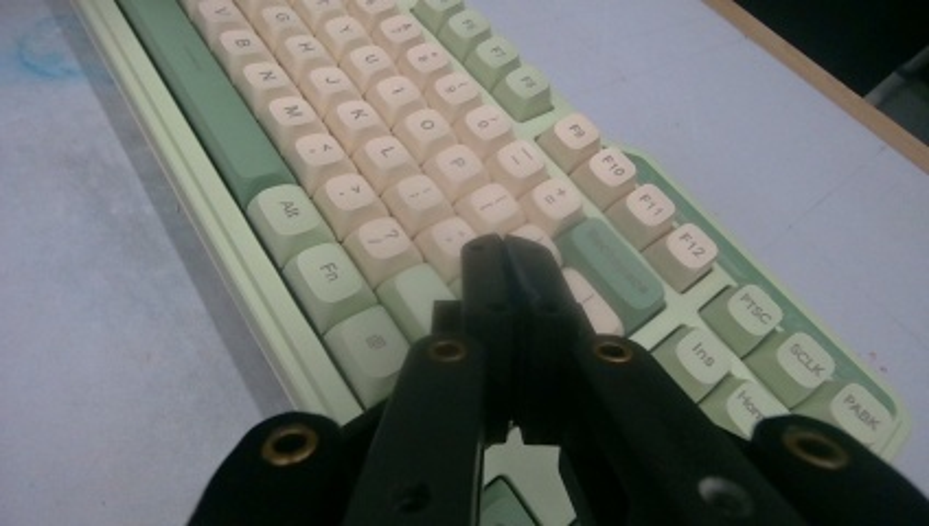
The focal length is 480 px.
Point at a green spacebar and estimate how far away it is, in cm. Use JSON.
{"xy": [253, 169], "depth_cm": 14.0}
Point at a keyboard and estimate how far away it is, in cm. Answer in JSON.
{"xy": [366, 136], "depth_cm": 15.8}
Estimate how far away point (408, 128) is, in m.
0.163
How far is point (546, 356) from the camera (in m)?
0.077
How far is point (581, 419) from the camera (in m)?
0.069
